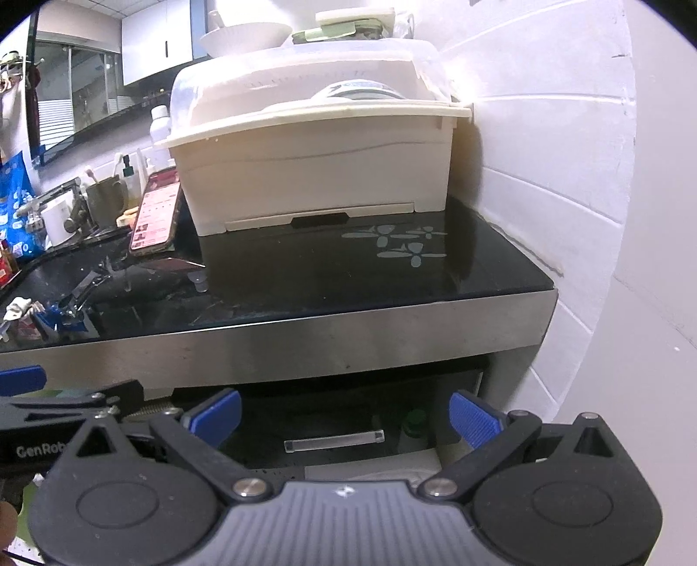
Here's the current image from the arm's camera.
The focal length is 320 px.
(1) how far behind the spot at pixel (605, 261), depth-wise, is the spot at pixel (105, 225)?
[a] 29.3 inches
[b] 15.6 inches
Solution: b
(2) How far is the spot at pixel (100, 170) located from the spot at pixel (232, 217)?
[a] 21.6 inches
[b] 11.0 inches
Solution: a
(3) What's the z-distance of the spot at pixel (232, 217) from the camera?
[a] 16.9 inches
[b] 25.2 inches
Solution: a
